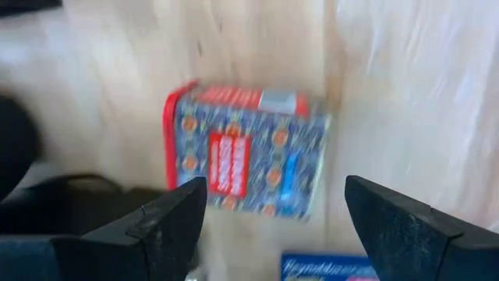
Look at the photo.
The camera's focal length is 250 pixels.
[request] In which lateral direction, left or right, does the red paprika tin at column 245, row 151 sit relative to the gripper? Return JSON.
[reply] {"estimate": "left"}
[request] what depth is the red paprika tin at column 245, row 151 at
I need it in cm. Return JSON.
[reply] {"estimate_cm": 12.7}
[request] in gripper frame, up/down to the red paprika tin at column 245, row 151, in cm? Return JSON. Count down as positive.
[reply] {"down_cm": -0.8}
